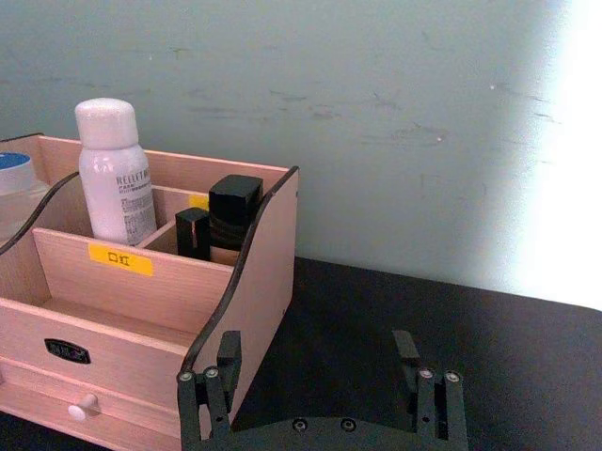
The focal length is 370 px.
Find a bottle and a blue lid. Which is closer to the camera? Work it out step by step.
Bottle: at (114, 163), depth ~ 24.0 cm
Blue lid: at (22, 159), depth ~ 29.4 cm
Depths: 24.0 < 29.4
Answer: bottle
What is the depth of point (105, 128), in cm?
23.1
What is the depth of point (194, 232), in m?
0.25
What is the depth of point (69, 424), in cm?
23.5
